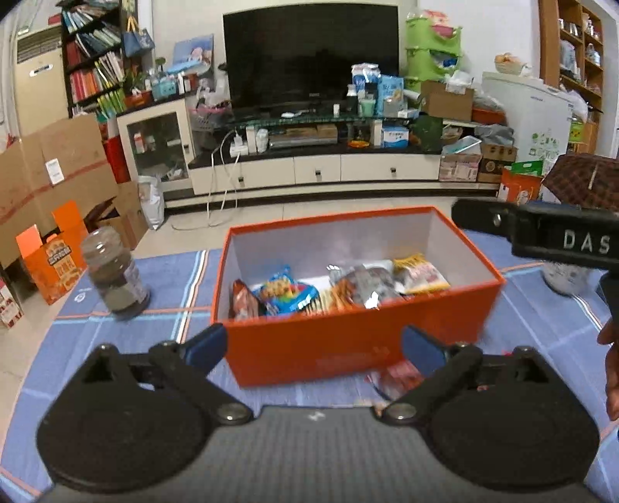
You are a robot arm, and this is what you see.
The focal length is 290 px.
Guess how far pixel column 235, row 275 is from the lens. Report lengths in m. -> 0.35 m
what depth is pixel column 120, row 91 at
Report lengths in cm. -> 130 cm
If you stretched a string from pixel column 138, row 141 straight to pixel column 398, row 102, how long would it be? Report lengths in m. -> 1.52 m
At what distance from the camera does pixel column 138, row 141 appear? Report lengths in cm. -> 138 cm
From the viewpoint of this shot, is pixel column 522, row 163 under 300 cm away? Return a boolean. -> true
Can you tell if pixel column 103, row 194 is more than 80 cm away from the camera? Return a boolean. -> true
